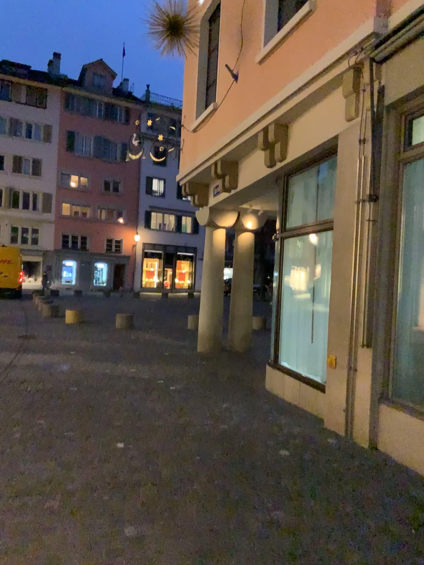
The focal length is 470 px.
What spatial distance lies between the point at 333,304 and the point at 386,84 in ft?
6.32

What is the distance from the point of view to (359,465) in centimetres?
346

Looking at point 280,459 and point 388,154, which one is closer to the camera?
point 280,459

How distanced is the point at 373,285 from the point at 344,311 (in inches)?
14.6

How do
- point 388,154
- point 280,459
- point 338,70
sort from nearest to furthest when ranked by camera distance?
point 280,459 < point 388,154 < point 338,70

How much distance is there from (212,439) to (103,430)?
0.96 meters

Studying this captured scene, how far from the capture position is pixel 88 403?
4.96m

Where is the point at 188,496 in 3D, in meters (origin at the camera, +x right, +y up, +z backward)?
(-0.15, -1.36, -2.90)

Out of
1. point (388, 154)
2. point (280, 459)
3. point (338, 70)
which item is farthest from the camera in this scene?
point (338, 70)

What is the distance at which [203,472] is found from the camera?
3273 millimetres

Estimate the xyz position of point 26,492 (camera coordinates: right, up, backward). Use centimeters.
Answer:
(-115, -134, -292)

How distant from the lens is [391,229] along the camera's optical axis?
3.96 metres

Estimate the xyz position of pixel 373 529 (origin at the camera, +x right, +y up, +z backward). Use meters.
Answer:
(0.89, -1.40, -2.58)

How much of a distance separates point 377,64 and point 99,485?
384 cm

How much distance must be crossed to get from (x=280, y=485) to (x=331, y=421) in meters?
1.38

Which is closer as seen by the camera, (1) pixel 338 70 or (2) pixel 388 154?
(2) pixel 388 154

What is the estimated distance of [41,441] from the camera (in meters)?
3.83

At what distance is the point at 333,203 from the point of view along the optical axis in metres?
4.52

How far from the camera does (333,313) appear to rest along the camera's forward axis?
433cm

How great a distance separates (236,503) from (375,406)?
5.61 ft

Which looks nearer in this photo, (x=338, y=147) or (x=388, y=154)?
(x=388, y=154)

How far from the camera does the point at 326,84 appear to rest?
4582 mm

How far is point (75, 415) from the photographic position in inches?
180
